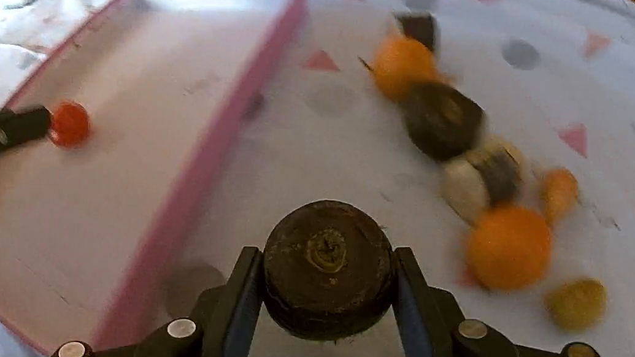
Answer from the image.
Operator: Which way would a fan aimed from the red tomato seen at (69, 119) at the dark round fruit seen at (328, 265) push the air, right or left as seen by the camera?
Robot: right
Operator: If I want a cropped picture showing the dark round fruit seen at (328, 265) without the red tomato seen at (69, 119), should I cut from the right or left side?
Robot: left
